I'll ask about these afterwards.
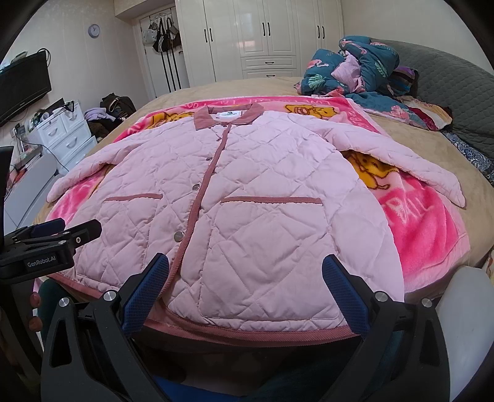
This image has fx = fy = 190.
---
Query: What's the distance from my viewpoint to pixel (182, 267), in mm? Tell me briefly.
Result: Pixel (182, 267) has a depth from the camera of 205 mm.
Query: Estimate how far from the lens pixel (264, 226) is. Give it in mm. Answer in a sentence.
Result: The estimated depth of pixel (264, 226) from the camera is 225 mm.
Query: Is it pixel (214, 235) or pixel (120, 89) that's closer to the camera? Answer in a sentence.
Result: Of pixel (214, 235) and pixel (120, 89), the lower depth value goes to pixel (214, 235).
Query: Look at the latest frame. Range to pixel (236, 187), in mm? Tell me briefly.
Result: In camera coordinates, pixel (236, 187) has a depth of 294 mm.
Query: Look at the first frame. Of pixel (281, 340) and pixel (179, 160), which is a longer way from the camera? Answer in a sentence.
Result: Of pixel (281, 340) and pixel (179, 160), the one sitting further away is pixel (179, 160).
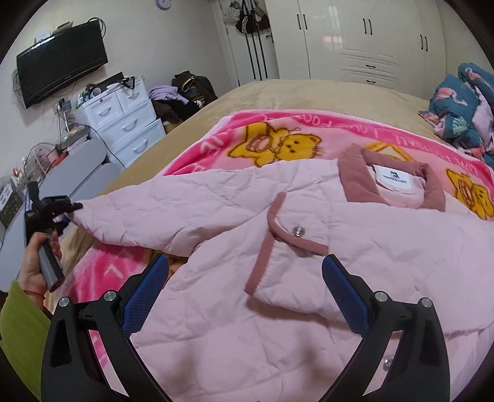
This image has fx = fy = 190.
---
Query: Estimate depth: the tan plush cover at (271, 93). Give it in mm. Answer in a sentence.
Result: The camera is separated from the tan plush cover at (271, 93) by 924 mm.
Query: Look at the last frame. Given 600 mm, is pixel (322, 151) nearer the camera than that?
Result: Yep
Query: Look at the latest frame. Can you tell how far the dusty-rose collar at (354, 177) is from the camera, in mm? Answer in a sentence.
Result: The camera is separated from the dusty-rose collar at (354, 177) by 271 mm.
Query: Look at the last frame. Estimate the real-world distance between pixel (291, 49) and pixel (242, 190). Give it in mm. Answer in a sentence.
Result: Measured point to point, pixel (291, 49) and pixel (242, 190) are 2393 mm apart.
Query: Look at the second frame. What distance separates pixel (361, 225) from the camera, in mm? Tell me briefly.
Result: Pixel (361, 225) sits 195 mm from the camera.
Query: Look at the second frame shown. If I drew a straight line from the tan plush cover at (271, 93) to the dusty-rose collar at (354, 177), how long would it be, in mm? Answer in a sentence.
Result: The estimated distance from the dusty-rose collar at (354, 177) to the tan plush cover at (271, 93) is 867 mm.
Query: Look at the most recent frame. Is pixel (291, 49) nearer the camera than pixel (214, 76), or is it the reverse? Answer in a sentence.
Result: Of pixel (291, 49) and pixel (214, 76), the camera is closer to pixel (291, 49).
